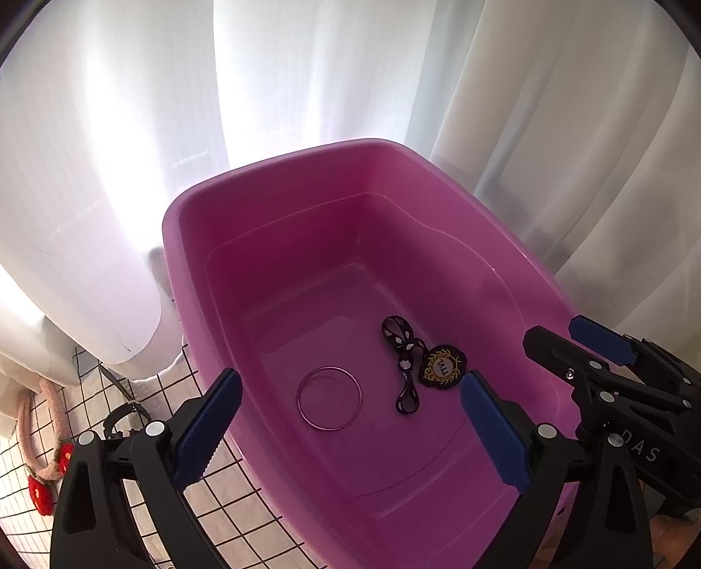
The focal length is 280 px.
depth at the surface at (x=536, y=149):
295 millimeters.
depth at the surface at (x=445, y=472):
263 millimeters.
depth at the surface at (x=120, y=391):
251 millimeters.
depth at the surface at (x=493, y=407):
83 millimeters.
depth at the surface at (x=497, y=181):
379 millimeters.
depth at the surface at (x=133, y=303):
204 millimeters.
